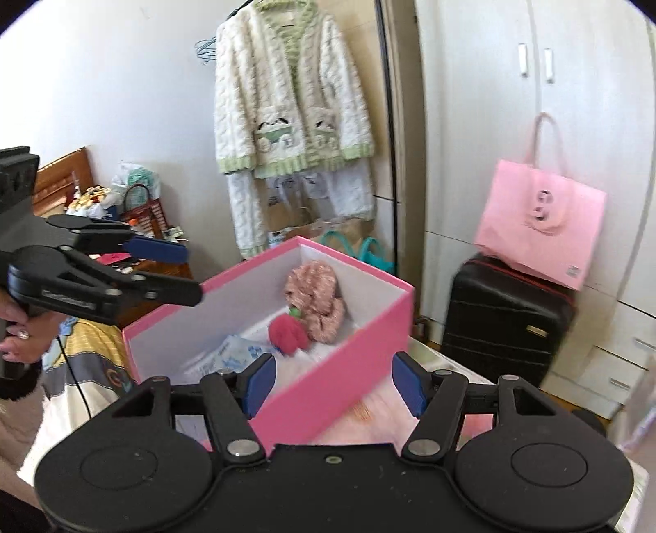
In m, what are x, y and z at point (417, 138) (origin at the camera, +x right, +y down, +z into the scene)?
(0.324, -0.590, 1.039)

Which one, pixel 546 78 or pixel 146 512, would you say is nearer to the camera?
pixel 146 512

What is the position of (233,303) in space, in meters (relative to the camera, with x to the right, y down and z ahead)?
(-0.137, 0.016, 0.407)

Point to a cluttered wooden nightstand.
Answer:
[168, 269]

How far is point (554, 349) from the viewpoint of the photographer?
620mm

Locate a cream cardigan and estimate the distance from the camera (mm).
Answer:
[291,94], 821 mm

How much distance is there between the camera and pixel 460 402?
0.075 m

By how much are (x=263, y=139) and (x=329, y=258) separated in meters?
0.660

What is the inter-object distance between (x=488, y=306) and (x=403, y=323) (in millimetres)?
495

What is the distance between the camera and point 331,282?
411mm

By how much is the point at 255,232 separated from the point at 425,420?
1057 mm

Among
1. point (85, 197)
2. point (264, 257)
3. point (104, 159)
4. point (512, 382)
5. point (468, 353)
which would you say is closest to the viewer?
point (512, 382)

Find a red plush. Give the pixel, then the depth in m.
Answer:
(286, 333), 0.376 m

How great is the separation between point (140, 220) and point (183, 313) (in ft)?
3.233

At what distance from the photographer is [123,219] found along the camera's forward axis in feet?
3.524

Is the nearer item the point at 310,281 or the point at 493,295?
the point at 310,281

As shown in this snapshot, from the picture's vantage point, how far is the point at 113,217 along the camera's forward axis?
101.0 cm

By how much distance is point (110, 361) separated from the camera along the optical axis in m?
0.805

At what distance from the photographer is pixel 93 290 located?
0.124 meters

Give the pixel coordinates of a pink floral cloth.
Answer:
(315,295)

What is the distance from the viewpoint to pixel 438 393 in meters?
0.083
